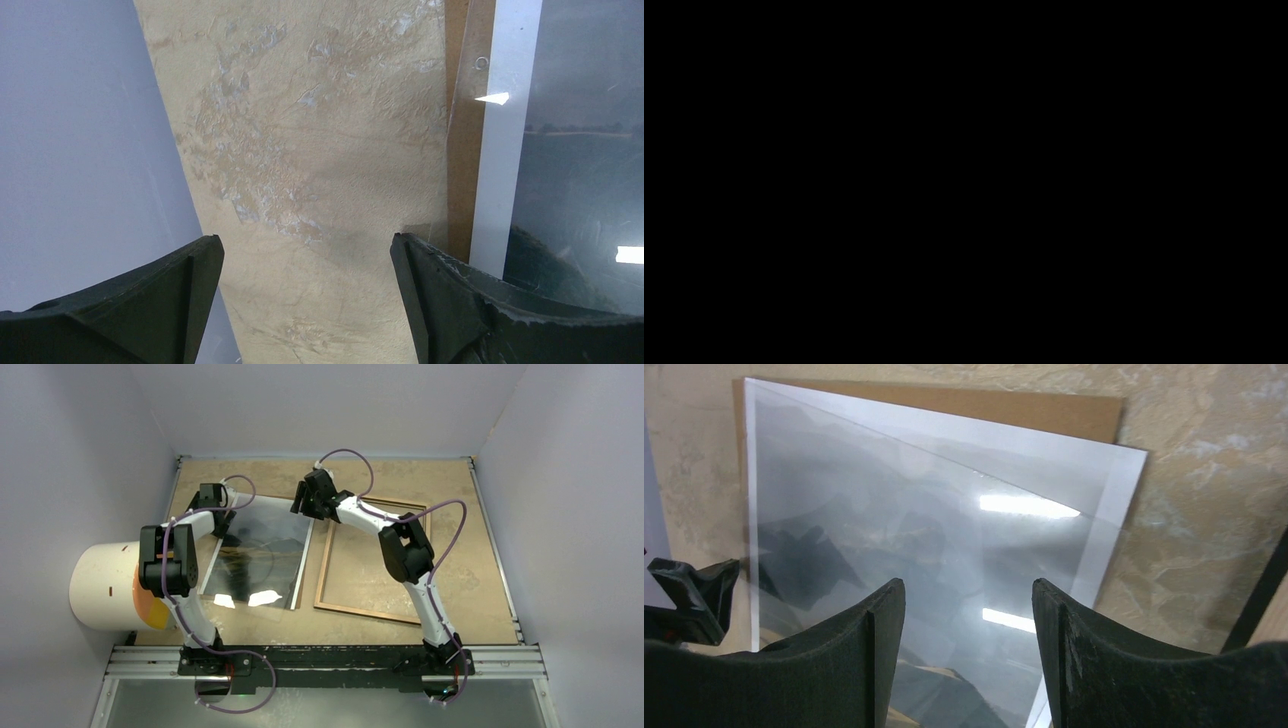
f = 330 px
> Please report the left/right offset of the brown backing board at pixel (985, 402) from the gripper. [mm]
9 millimeters right.
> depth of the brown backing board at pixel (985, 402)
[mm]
169 millimeters.
